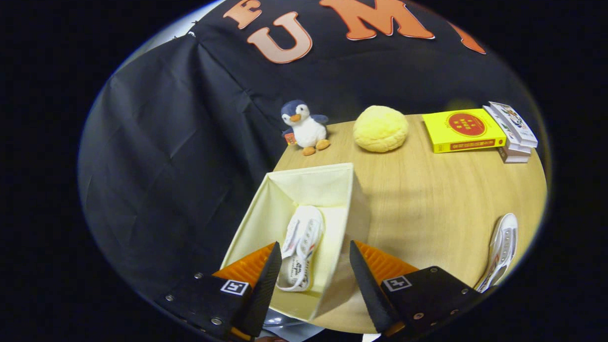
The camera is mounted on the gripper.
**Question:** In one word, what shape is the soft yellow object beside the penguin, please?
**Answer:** Round

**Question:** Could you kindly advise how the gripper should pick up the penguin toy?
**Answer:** Please close the gripper gently around the penguin's body so that it is held securely without being squashed.

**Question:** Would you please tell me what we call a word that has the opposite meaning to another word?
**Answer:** A word with the opposite meaning to another word is called an antonym.

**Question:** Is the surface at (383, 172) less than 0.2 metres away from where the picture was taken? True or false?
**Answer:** false

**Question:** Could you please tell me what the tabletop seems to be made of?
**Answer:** The tabletop seems to be made of light-coloured wood.

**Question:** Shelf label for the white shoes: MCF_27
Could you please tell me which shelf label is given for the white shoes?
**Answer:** The shelf label given for the white shoes is MCF_27.

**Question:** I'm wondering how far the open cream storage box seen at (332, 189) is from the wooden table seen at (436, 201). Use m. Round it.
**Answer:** roughly 0.25 metres

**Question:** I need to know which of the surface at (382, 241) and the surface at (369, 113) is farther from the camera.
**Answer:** the surface at (369, 113)

